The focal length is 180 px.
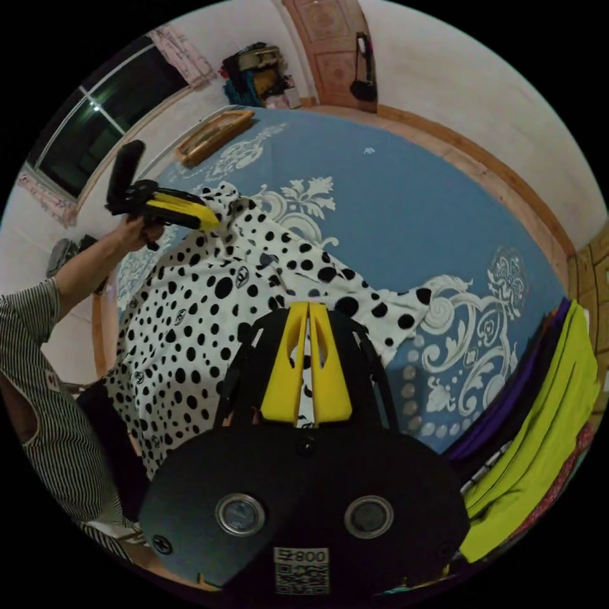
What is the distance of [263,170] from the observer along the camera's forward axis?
1.187 feet

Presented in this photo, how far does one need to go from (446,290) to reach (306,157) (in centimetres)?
41.5

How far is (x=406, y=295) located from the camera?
21.4 cm

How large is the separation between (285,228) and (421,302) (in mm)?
251

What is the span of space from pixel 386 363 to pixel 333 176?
0.356 meters

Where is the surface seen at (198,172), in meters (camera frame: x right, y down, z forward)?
(-0.399, -0.511, 0.468)

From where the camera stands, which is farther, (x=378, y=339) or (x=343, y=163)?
(x=343, y=163)

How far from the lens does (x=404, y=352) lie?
0.689 feet

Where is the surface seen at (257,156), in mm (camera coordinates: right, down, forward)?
(-141, -448, 390)

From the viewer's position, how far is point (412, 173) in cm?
25.7

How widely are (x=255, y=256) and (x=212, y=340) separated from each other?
0.545ft

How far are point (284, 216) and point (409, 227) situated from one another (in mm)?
223

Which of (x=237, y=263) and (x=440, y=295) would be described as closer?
(x=440, y=295)

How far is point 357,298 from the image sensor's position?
233mm

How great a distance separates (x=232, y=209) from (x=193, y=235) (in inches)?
4.01

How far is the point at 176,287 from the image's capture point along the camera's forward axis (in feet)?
1.081

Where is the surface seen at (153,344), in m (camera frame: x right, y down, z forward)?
(-0.354, 0.078, 0.316)

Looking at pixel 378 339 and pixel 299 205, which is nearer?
pixel 378 339

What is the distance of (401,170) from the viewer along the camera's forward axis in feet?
0.868

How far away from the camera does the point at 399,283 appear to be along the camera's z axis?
231 mm

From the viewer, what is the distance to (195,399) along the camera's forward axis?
0.264 m
